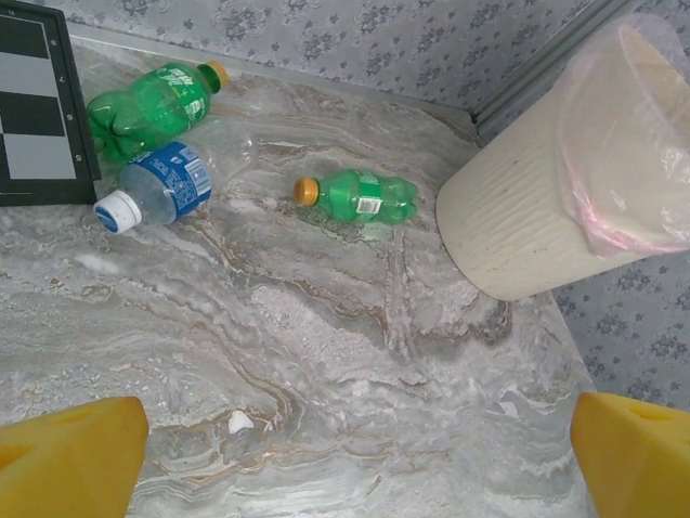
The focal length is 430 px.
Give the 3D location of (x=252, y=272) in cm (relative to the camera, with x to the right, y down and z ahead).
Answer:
(-9.3, 1.4, 43.3)

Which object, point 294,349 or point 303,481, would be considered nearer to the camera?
point 303,481

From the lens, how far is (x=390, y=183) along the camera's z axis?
519 millimetres

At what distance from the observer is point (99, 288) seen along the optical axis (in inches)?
13.78

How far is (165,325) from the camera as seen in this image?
0.366 m

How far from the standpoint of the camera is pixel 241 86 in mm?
534

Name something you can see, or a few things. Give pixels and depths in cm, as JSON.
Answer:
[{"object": "board", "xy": [37, 107], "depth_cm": 34.3}, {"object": "green bottle", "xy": [362, 196], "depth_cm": 48.4}, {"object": "blue-labelled bottle", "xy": [161, 185], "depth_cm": 35.2}]

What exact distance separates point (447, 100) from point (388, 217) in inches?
16.47

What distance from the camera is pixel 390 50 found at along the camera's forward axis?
0.651 meters

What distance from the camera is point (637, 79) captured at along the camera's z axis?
0.393 metres

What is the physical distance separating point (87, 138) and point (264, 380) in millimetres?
258

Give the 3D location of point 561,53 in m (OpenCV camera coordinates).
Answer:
(0.385, -0.365, 0.743)

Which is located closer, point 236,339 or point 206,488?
point 206,488

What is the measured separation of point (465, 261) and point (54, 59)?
514mm

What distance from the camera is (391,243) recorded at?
0.560 metres

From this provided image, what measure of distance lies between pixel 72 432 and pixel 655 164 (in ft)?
1.572

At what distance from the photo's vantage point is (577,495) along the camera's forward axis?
554 mm
